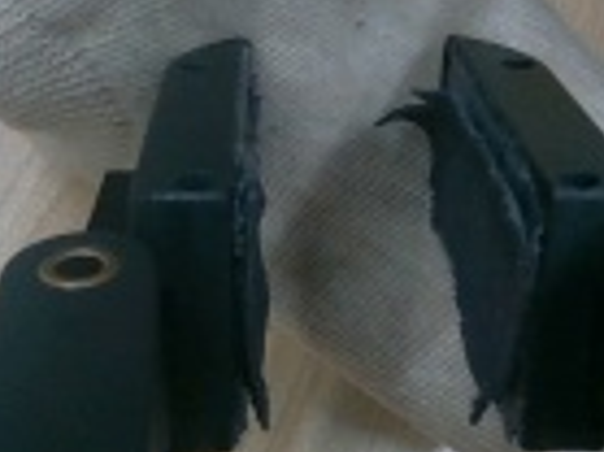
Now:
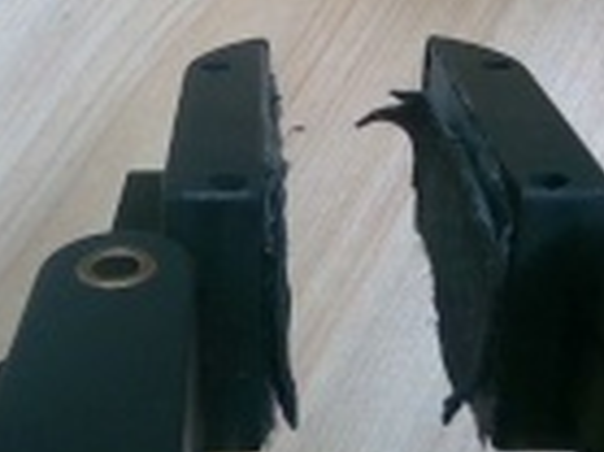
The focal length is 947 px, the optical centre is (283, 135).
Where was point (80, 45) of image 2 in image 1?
out of view
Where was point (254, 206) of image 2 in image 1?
on the gripper
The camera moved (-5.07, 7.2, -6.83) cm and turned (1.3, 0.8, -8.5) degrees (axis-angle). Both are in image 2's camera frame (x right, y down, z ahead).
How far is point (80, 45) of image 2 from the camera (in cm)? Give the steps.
In image 1: out of view, so can't triangulate
Depth by eye ≈ 17.5 cm
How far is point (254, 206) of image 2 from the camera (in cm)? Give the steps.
In image 1: it moves with the camera, so can't triangulate
Depth by eye ≈ 6.3 cm
